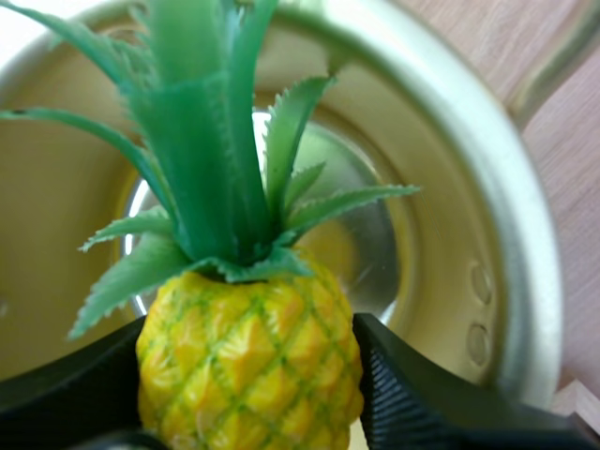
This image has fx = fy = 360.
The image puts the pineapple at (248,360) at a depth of 2.9 inches.
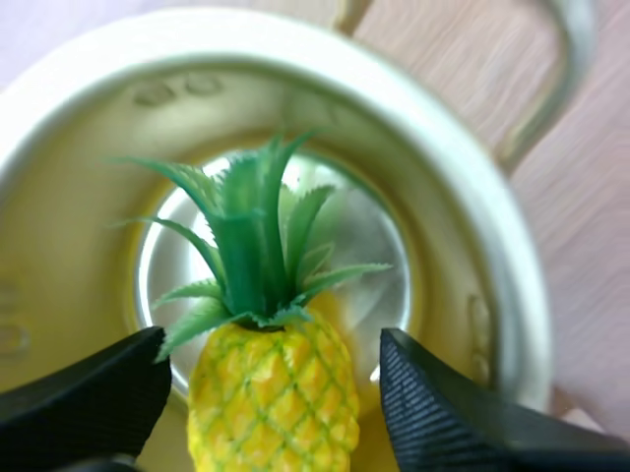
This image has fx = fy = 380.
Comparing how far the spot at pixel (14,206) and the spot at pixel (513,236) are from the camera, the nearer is the spot at pixel (513,236).
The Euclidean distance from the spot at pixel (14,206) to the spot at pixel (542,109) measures 7.4 inches.
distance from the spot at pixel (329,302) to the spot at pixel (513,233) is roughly 3.8 inches
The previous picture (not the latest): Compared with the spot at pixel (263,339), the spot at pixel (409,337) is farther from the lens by 2.8 inches.
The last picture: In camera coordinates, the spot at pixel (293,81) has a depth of 3.7 inches.
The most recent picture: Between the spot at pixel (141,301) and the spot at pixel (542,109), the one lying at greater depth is the spot at pixel (141,301).
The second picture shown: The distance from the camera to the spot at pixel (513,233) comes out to 3.2 inches.
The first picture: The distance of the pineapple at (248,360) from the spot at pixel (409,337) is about 3.7 inches.
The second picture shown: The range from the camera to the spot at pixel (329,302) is 6.6 inches.
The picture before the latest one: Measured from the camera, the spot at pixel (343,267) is 6.0 inches away.
